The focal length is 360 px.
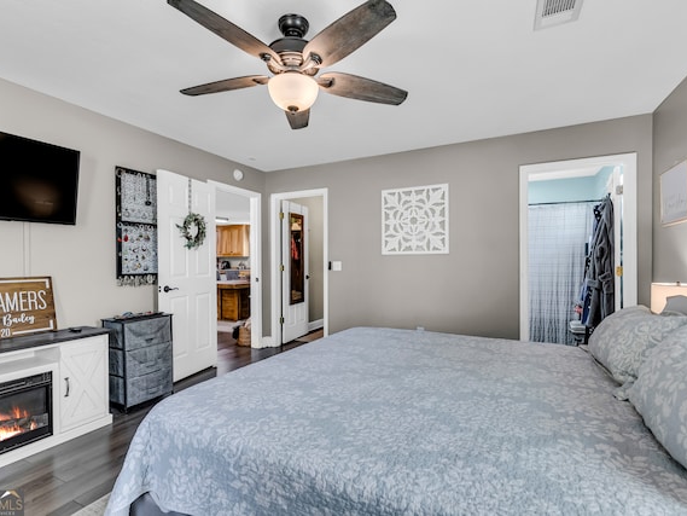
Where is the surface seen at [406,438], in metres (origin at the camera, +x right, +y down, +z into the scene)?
(0.20, 0.56, 1.15)

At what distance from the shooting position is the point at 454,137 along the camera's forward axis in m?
3.83

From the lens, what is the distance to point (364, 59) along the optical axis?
7.59 ft

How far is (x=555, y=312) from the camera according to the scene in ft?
15.2

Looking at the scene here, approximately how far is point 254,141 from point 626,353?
11.6 ft

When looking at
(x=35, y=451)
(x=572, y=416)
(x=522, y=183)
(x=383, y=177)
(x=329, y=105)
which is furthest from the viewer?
(x=383, y=177)

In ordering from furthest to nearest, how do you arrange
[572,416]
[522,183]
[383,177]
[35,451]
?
[383,177], [522,183], [35,451], [572,416]

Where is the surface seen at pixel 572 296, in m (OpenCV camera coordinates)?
(2.81, 0.47, 4.56)

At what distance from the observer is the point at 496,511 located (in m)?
0.86

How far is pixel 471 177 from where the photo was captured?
13.0 feet

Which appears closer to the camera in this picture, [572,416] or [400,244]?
[572,416]

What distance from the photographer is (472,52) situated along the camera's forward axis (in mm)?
2274

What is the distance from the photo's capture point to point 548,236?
4.68 m

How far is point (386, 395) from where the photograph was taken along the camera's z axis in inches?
59.1

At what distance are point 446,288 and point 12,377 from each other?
12.3ft

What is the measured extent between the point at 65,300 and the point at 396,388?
2.75 m

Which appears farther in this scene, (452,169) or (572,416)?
(452,169)

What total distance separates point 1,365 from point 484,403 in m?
2.94

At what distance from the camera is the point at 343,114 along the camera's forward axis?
3.19 metres

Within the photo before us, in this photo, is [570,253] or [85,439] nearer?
[85,439]

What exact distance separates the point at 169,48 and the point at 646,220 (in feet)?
12.9

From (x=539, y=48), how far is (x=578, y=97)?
941 millimetres

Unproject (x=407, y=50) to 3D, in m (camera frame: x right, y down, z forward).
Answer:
(0.39, -1.26, 2.22)
